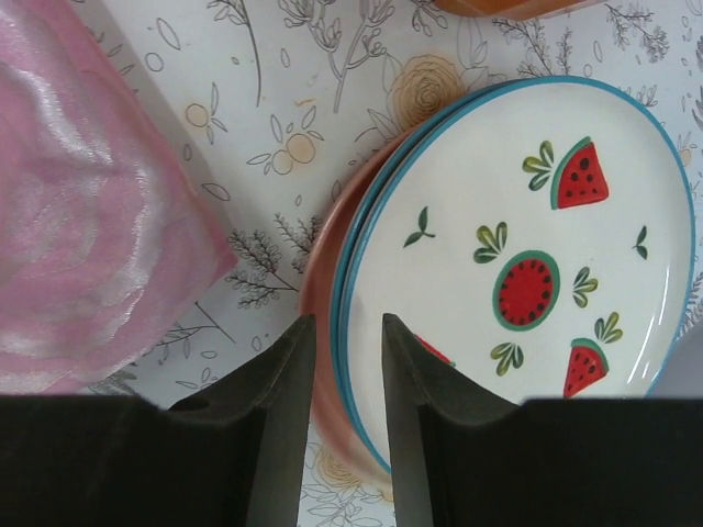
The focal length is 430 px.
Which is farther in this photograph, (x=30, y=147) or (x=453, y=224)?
(x=453, y=224)

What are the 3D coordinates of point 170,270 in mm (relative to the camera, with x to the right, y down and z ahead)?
(-63, 1, 149)

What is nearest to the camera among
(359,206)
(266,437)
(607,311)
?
(266,437)

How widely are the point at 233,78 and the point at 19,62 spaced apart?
0.070 meters

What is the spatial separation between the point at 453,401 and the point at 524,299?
0.153 metres

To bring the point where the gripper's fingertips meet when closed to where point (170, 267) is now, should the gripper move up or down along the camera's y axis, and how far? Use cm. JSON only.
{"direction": "up", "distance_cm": 1.9}

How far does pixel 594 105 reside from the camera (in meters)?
0.192

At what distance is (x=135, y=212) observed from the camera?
138 mm

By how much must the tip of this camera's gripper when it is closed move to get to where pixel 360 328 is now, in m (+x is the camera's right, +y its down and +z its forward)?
(0.005, 0.006, 0.028)

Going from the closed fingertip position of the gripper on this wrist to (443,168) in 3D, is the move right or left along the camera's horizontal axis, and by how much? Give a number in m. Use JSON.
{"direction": "right", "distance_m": 0.039}

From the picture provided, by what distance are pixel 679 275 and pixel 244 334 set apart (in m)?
0.237

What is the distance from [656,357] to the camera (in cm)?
24.7

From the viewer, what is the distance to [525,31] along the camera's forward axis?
208mm

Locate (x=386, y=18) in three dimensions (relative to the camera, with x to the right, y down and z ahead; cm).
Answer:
(1.5, -10.6, 18.2)

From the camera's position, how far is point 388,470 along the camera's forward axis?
196 mm

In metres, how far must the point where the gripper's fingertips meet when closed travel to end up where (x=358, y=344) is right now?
0.032

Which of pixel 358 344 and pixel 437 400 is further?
pixel 358 344

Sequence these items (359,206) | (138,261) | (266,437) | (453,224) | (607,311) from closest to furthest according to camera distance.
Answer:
(266,437) < (138,261) < (359,206) < (453,224) < (607,311)

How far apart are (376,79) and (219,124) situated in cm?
7.0

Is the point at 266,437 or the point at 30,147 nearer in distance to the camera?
the point at 266,437

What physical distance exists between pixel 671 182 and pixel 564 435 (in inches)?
9.68

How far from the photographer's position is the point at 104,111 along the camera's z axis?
125 millimetres

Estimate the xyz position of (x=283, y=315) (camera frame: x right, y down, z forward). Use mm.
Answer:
(-31, 21, 195)

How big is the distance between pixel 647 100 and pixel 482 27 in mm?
122

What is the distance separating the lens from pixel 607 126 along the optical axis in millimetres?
199

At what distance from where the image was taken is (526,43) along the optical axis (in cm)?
21.0

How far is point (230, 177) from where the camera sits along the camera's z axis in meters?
0.173
